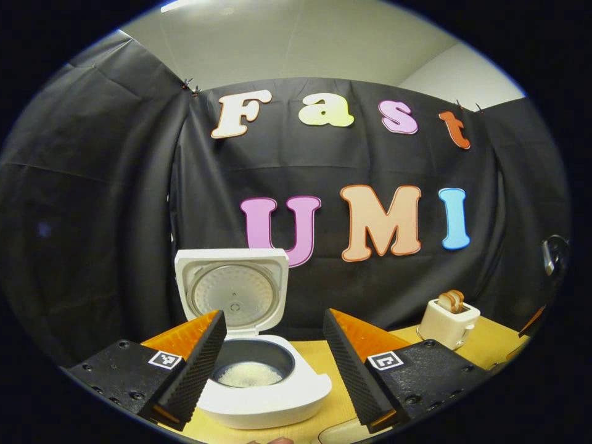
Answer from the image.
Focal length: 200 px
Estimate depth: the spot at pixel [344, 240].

Estimated at 70.8 centimeters.

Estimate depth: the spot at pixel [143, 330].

Estimated at 44.3 centimeters.

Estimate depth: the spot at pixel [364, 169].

Estimated at 70.5 centimeters.

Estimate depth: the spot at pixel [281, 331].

Estimated at 72.4 centimeters.

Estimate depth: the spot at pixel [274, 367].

Estimated at 37.4 centimeters.

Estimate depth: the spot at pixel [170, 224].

Estimated at 67.3 centimeters.

